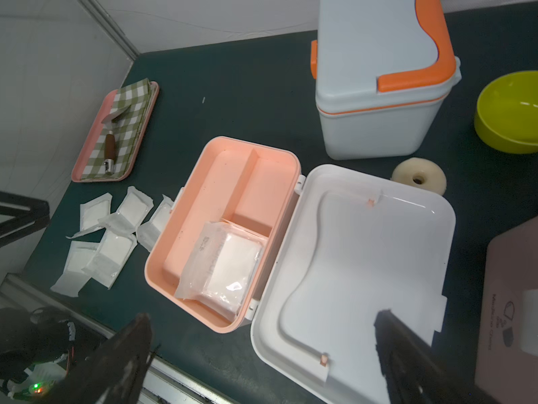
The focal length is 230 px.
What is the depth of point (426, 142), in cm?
37.2
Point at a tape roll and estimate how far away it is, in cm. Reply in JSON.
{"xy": [420, 178], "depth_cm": 34.0}
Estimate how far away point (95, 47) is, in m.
0.681
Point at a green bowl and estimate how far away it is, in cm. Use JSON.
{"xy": [524, 111], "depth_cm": 33.1}
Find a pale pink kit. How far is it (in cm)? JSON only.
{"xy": [520, 269], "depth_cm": 21.4}
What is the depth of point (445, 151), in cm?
35.9
